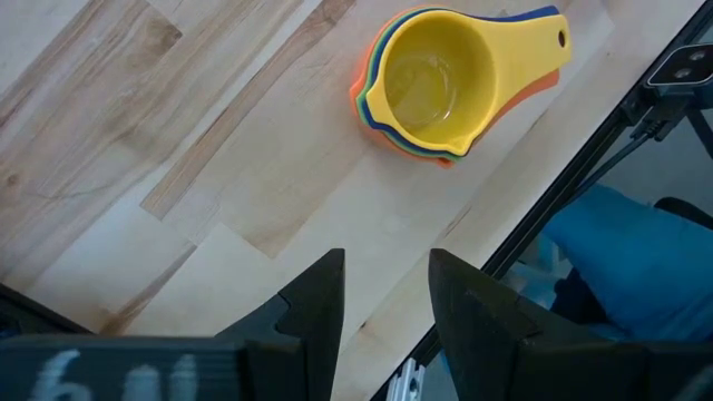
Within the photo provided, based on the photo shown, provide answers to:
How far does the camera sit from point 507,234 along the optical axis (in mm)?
300

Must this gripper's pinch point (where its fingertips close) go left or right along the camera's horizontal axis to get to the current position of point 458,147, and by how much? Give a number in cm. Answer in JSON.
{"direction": "right", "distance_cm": 4.6}

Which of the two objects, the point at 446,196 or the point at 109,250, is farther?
the point at 446,196

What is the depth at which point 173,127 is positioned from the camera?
220mm

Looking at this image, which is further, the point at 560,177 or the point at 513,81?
the point at 560,177

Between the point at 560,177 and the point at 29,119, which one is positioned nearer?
the point at 29,119

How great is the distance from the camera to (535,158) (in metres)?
0.294

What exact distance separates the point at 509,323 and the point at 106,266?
0.806 ft

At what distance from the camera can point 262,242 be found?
9.75 inches

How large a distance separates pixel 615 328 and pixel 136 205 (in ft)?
3.044

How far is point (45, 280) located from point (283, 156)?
0.162m

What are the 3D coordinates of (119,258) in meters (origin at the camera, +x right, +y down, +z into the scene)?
(-0.151, 0.035, 0.225)

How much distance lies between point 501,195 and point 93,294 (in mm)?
298

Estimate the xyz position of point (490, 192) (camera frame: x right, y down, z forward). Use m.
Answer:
(0.105, -0.009, 0.289)

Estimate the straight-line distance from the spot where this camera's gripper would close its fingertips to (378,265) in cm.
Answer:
16.7

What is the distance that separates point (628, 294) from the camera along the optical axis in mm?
722

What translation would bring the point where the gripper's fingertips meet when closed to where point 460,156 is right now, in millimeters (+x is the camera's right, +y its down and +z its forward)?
(48, -46, 95)

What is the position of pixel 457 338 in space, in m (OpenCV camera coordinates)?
(0.023, 0.031, 0.084)

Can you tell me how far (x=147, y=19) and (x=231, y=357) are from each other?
0.236 m

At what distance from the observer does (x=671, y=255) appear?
0.697m

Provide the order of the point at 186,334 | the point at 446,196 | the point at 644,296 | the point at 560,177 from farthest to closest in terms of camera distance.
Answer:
the point at 644,296, the point at 560,177, the point at 446,196, the point at 186,334

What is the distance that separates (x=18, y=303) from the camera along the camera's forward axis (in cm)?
20.9

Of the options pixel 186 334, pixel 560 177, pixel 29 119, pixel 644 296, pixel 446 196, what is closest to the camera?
pixel 29 119

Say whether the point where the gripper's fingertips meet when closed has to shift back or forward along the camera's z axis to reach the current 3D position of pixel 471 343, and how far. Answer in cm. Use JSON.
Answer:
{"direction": "back", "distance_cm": 3.3}

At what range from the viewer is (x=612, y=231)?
750 millimetres

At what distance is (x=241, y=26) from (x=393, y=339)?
25.0 cm

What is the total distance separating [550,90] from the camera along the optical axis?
11.27 inches
